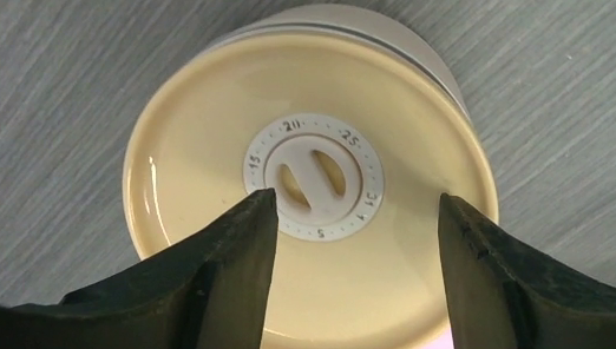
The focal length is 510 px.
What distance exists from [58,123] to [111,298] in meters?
0.201

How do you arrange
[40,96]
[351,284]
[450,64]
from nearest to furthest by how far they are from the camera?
[351,284]
[450,64]
[40,96]

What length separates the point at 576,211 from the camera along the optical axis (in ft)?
0.717

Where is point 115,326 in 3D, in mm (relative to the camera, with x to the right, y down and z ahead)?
(-20, 16, 58)

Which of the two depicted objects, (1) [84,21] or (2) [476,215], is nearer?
(2) [476,215]

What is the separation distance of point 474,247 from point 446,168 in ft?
0.158

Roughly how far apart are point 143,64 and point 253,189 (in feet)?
0.337

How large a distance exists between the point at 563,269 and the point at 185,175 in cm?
11.3

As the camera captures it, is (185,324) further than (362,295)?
No

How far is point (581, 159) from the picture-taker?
20.8cm

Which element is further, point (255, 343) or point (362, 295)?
point (362, 295)

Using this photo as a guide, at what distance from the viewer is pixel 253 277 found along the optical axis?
4.80 inches

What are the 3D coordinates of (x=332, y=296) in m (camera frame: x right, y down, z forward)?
(0.009, 0.041, 0.174)

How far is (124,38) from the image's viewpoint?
0.226m

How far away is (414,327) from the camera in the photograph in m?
0.172

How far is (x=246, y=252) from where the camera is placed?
114 mm

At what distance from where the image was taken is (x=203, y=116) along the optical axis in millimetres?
153

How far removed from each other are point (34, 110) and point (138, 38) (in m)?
0.067

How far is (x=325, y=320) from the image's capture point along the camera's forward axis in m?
0.180

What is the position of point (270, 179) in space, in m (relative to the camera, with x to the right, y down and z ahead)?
(-0.011, 0.001, 0.159)

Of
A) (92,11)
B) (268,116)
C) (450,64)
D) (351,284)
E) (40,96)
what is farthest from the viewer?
(40,96)

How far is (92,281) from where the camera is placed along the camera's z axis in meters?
0.291

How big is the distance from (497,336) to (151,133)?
0.115 metres
